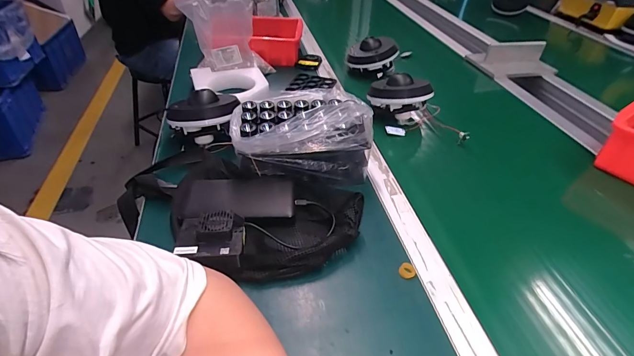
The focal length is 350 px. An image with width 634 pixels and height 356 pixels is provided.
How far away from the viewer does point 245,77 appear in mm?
767

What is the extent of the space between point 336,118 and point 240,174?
6.56 inches

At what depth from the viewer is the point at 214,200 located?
500mm

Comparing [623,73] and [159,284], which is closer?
[159,284]

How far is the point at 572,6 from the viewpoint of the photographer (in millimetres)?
1314

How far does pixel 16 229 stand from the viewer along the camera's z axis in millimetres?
220

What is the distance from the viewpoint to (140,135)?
1.681 meters

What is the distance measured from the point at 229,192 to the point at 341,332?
245mm

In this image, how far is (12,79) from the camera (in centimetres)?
159.3

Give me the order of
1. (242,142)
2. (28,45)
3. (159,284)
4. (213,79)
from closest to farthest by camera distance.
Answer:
(159,284) < (242,142) < (213,79) < (28,45)

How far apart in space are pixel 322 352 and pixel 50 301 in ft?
0.806

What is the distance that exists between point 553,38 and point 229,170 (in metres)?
1.510

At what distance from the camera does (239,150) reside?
493 mm

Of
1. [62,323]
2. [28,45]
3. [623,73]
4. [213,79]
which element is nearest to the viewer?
[62,323]

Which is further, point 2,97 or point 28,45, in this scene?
point 28,45

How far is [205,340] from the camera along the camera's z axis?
0.288 m

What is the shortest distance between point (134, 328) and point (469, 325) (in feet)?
1.110

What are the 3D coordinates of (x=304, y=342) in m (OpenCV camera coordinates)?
(-0.013, 0.172, 0.364)

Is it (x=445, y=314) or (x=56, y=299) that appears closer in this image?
(x=56, y=299)

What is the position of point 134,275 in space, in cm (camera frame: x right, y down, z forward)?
(-14.3, 7.7, 27.3)

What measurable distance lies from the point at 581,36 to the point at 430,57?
0.701 meters

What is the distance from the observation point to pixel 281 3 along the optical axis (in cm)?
130.6

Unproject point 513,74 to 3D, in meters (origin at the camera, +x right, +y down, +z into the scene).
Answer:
(0.505, -0.266, 0.898)
